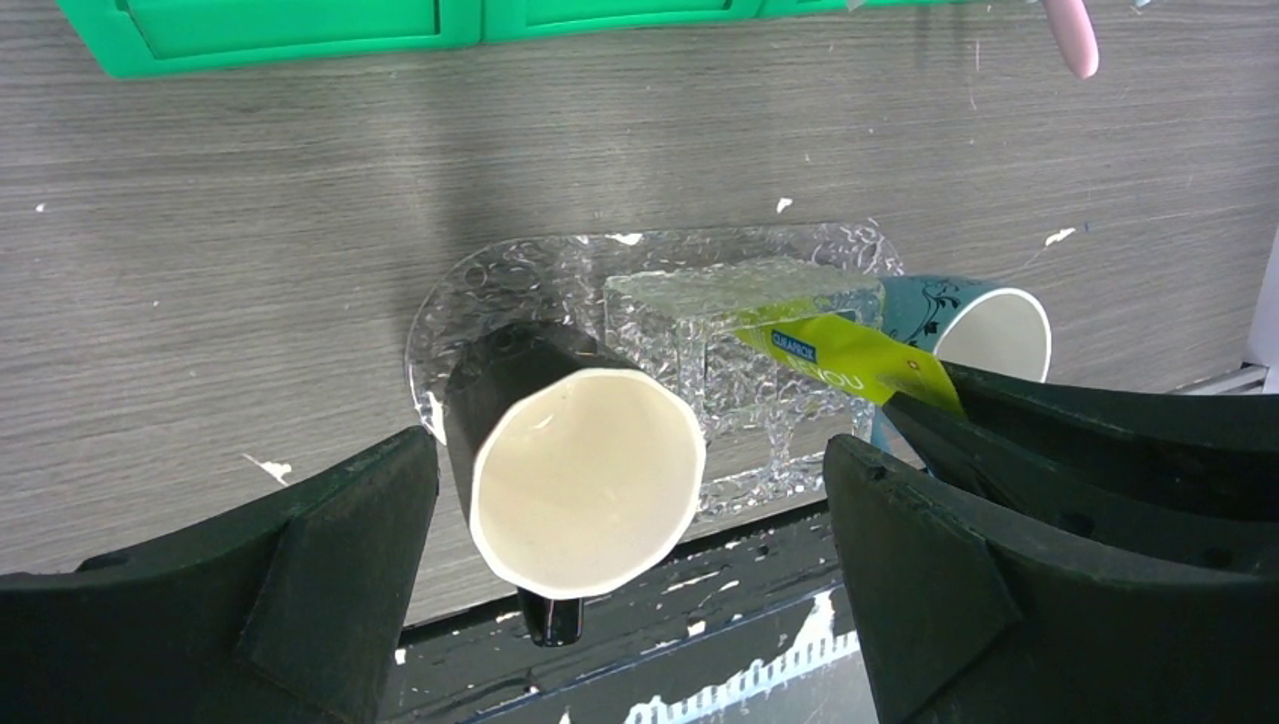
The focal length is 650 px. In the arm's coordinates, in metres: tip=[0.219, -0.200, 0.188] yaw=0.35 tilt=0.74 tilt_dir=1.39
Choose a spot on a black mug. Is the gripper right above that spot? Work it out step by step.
Black mug: pixel (581, 481)
Going straight down, the gripper lands at: (544, 376)
Gap right in the image: about 0.012 m
Gap up in the image: about -0.038 m
Image right, in the arm's axes = (cos(yaw), sin(yaw)) = (cos(0.35), sin(0.35)) = (0.939, 0.343)
Image up, in the arm's axes = (-sin(yaw), cos(yaw)) = (-0.343, 0.939)
Move = gap right * image right + gap up * image up = 0.012 * (0.939, 0.343) + (-0.038) * (-0.343, 0.939) = (0.024, -0.032) m
Goal = tip + move = (0.219, -0.200) + (0.024, -0.032) = (0.243, -0.232) m
Distance to move = sqrt(0.024^2 + (-0.032)^2) = 0.040 m
Lined up (within 0.02 m)? 0.040 >= 0.02, so no
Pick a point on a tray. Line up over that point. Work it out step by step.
Tray: pixel (498, 279)
Going straight down, the gripper lands at: (544, 376)
Gap right in the image: about 0.011 m (measured in the arm's xy plane; from this camera angle, the point appears left of the landing spot)
Gap up in the image: about 0.018 m
Image right, in the arm's axes = (cos(yaw), sin(yaw)) = (cos(0.35), sin(0.35)) = (0.939, 0.343)
Image up, in the arm's axes = (-sin(yaw), cos(yaw)) = (-0.343, 0.939)
Move = gap right * image right + gap up * image up = 0.011 * (0.939, 0.343) + 0.018 * (-0.343, 0.939) = (0.004, 0.021) m
Goal = tip + move = (0.219, -0.200) + (0.004, 0.021) = (0.223, -0.179) m
Distance to move = sqrt(0.004^2 + 0.021^2) = 0.021 m
Lined up before moving (within 0.02 m)? 0.021 >= 0.02, so no
